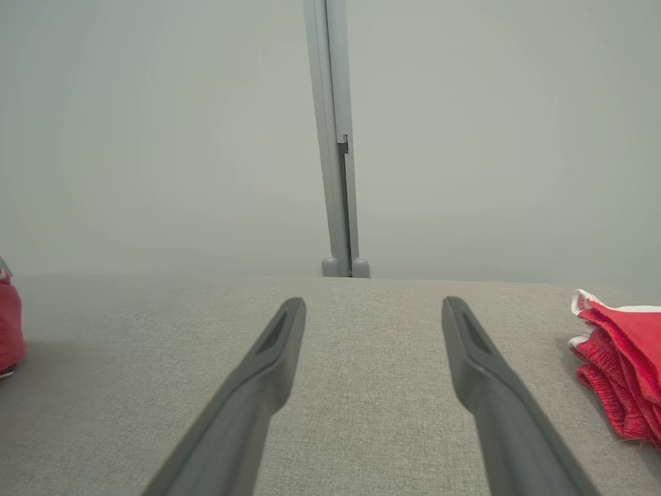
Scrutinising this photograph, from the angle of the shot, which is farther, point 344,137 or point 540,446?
point 344,137

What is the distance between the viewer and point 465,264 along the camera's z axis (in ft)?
2.34

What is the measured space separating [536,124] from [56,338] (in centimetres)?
73.7

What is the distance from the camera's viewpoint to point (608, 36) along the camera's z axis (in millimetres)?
493

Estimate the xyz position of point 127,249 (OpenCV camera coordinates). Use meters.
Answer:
(-0.506, 0.007, 0.904)

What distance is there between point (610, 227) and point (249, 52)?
747 millimetres

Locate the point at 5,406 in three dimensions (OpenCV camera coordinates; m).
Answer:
(-0.265, 0.129, 0.284)

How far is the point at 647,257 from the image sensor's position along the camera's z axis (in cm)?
60.4

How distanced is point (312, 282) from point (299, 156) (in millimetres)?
345

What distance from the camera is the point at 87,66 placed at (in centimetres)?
71.9

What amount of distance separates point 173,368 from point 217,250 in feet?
1.85

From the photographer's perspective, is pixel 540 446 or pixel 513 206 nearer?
pixel 540 446

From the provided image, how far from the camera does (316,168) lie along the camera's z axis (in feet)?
2.31

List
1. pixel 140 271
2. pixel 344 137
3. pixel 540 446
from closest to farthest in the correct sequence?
pixel 540 446, pixel 344 137, pixel 140 271

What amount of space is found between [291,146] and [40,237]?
74.1 centimetres

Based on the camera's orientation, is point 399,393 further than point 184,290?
No

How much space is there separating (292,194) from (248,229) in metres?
0.14

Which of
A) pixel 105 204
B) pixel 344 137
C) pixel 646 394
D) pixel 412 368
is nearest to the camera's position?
pixel 646 394

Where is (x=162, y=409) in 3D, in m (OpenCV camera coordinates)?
(-0.129, 0.124, 0.264)

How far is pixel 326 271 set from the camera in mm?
794

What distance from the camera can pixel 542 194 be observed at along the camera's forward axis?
0.61 metres

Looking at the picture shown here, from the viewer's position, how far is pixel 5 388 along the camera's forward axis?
30.5cm

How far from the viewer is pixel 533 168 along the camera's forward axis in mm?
597
